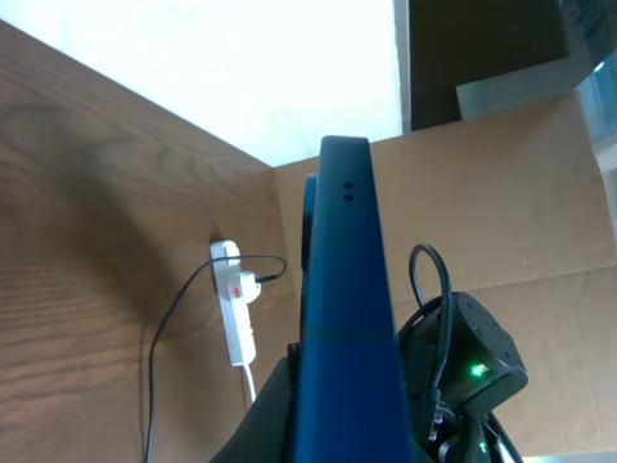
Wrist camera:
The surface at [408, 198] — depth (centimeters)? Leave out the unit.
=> 101
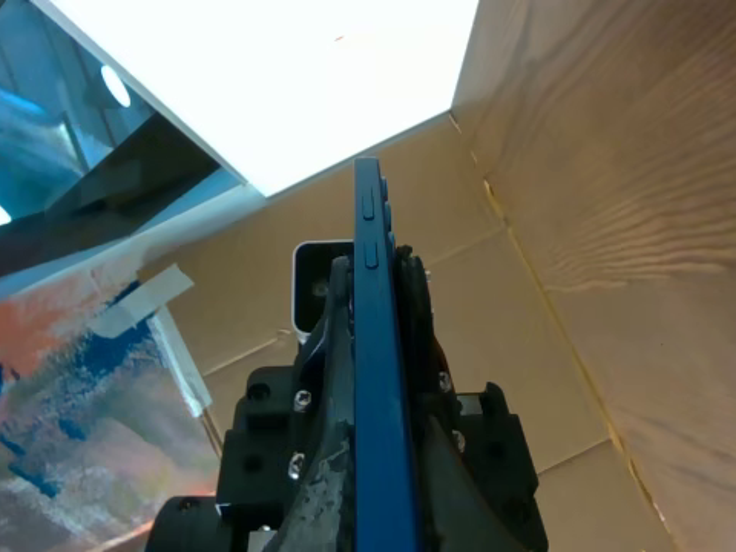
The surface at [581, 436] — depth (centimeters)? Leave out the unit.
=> 80
